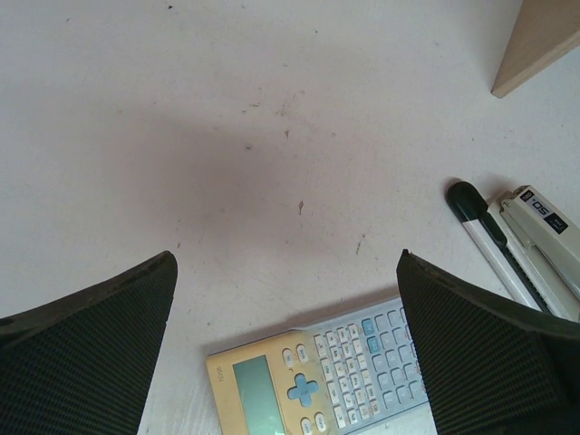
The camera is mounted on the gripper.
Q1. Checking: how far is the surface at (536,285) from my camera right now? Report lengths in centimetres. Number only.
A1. 29.6

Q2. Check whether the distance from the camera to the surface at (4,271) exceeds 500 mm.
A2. no

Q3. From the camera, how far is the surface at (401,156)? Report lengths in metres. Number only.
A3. 0.310

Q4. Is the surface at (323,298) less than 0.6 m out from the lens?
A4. yes

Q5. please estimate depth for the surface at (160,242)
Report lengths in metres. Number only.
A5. 0.258

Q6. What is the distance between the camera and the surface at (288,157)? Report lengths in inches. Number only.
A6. 11.4

